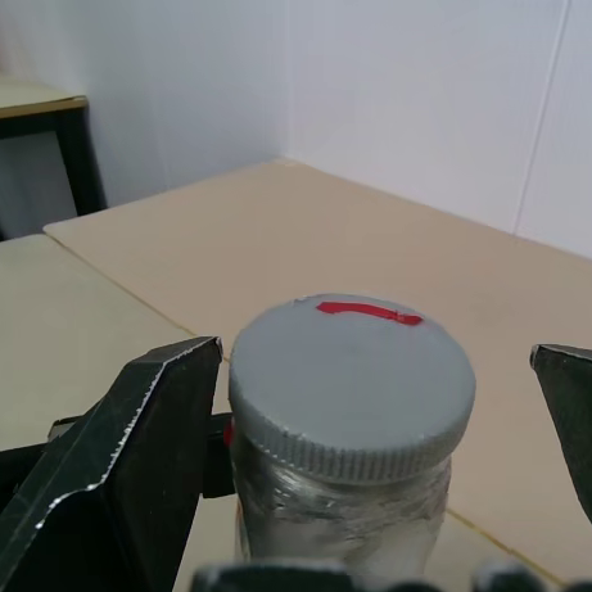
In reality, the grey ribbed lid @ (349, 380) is 42 mm wide.
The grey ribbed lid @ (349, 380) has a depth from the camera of 83 mm.
